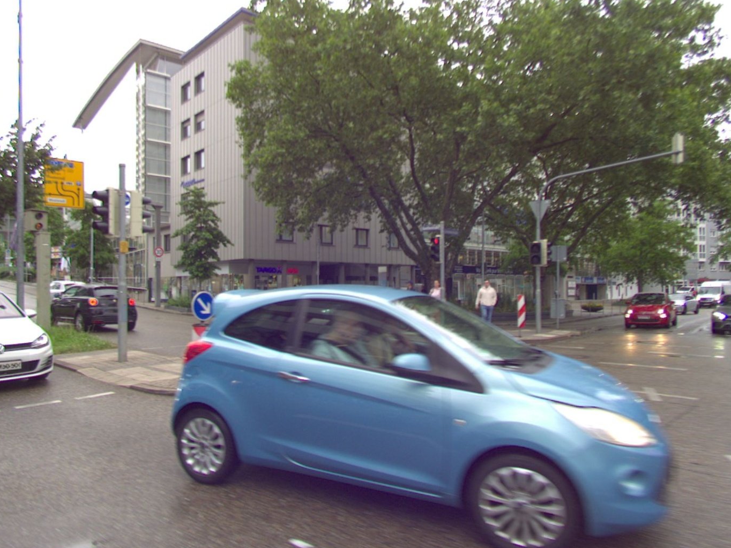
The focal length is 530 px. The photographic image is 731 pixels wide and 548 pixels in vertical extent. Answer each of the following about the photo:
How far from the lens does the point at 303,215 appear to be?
34.2m

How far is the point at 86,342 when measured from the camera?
1126 cm

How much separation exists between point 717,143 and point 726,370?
26.8 metres

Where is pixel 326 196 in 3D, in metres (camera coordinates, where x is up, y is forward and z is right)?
(4.21, 29.91, -2.26)

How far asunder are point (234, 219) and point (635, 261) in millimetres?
39844

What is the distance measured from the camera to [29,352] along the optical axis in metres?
7.37

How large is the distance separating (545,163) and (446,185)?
234 inches

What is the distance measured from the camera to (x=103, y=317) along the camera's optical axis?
1467cm

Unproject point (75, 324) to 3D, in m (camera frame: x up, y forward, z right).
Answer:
(-1.15, 12.02, -6.81)

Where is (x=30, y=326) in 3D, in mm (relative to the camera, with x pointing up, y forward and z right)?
(-784, 7802, -5148)

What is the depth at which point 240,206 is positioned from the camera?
38.1 m

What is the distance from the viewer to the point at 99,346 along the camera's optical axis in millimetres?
11132

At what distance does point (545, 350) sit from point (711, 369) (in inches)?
305

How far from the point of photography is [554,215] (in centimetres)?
3494

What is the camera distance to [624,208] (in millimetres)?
34176

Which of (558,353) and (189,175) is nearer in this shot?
(558,353)

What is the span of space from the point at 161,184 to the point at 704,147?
1892 inches

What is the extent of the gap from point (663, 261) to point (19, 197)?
5418 cm

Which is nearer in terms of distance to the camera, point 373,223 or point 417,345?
point 417,345

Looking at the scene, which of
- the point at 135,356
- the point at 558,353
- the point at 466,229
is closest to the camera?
the point at 558,353

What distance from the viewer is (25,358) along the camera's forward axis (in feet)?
23.8

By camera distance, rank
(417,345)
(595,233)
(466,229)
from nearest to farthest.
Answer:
(417,345) → (466,229) → (595,233)

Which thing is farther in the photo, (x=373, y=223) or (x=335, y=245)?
(x=373, y=223)
